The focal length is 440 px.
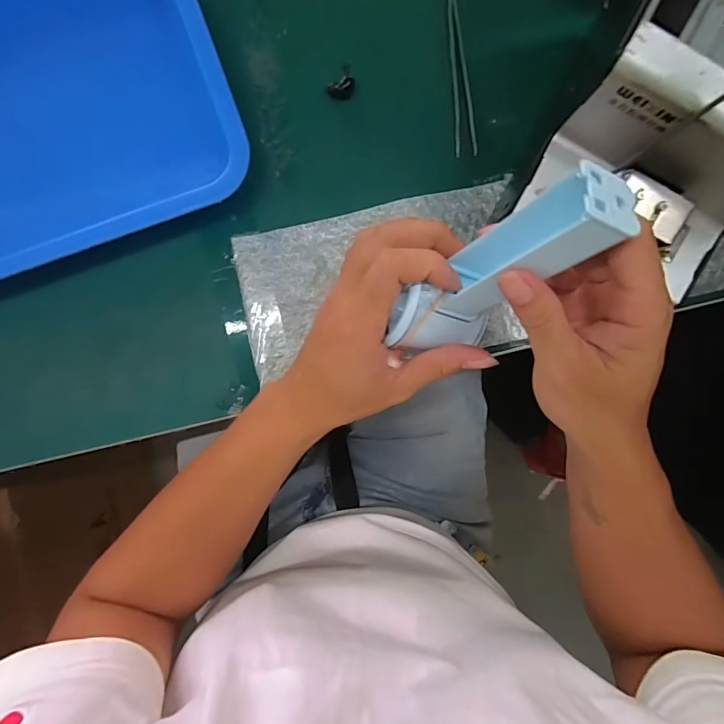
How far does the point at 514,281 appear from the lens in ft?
0.658

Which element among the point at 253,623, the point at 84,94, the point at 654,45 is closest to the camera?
the point at 654,45

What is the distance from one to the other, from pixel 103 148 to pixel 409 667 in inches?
21.28

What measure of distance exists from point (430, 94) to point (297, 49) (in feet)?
0.353

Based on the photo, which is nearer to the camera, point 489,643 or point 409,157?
point 489,643

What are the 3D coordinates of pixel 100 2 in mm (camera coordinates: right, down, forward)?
(-221, -305, 387)

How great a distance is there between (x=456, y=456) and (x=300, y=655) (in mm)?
278

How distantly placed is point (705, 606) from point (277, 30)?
1.682 feet

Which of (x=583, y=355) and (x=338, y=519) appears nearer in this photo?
(x=583, y=355)

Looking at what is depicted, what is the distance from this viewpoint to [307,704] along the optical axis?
0.696 feet

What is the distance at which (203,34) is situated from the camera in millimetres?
312

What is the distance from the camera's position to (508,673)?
0.793ft

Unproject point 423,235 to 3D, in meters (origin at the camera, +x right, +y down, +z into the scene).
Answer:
(0.034, -0.069, 0.243)

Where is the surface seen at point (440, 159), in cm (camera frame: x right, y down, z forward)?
(6.3, -15.8, 34.7)

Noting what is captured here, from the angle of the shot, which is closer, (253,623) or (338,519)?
(253,623)

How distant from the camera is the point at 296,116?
1.137 feet

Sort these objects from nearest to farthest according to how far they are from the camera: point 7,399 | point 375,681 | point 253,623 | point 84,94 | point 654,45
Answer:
point 654,45 < point 375,681 < point 253,623 < point 7,399 < point 84,94

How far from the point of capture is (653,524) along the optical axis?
0.266m

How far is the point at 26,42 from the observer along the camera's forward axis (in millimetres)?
389

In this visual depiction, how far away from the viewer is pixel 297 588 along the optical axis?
318 mm

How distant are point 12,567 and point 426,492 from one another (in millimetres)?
642

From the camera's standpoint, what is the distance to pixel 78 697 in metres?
0.234

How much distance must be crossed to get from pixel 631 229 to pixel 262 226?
262mm
